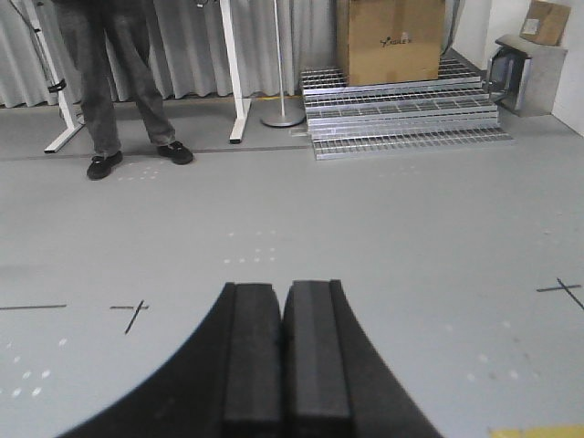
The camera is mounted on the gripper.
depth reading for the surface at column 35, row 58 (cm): 297
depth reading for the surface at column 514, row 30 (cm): 274
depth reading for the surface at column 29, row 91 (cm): 309
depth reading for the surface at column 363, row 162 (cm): 212
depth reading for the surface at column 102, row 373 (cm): 120
